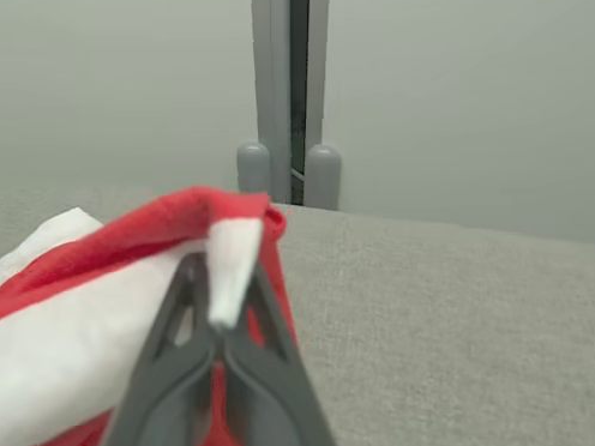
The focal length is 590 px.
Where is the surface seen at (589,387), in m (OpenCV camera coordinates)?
(0.120, 0.068, 0.255)

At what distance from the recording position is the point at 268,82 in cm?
60.4

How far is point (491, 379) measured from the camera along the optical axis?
256mm

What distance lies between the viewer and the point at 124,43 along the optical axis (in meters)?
0.599

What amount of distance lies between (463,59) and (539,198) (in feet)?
0.562

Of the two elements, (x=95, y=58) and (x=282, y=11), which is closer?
(x=282, y=11)

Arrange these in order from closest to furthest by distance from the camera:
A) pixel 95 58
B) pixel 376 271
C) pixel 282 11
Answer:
1. pixel 376 271
2. pixel 282 11
3. pixel 95 58

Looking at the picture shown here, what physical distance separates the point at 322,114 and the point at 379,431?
1.423ft

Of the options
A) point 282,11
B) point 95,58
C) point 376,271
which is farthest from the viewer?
point 95,58

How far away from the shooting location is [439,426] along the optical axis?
23.5 centimetres

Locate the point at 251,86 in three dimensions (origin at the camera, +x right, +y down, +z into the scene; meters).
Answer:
(-0.048, -0.141, 0.607)

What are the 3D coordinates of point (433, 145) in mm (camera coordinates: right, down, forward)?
(136, -79, 616)

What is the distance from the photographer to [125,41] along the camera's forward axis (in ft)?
1.958

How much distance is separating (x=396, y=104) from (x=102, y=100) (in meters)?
0.321

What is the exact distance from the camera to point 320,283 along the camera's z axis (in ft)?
1.001

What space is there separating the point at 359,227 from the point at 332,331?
3.80 inches

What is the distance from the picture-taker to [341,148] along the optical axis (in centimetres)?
63.8

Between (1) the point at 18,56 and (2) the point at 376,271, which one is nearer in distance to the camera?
(2) the point at 376,271

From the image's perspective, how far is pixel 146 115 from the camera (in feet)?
2.122

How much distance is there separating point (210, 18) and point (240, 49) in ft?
0.136

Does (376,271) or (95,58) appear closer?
(376,271)

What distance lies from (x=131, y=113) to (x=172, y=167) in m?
0.079

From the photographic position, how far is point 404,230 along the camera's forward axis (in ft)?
1.163
